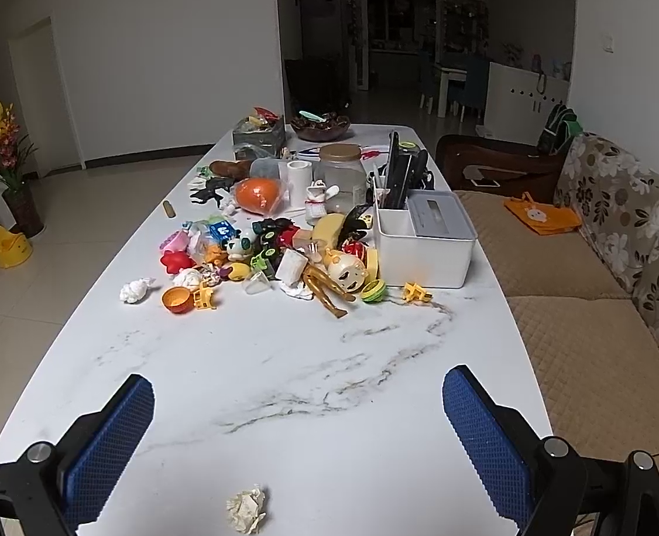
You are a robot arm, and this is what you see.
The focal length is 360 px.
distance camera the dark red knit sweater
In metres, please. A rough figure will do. Not found.
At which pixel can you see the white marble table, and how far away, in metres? <295, 385>, 0.46 m
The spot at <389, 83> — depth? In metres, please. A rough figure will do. 5.96 m.
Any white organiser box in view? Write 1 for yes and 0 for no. 1
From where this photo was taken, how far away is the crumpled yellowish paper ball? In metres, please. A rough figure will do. 0.32 m.
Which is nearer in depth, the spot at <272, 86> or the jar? The jar.
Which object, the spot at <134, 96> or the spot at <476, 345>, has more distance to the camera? The spot at <134, 96>.
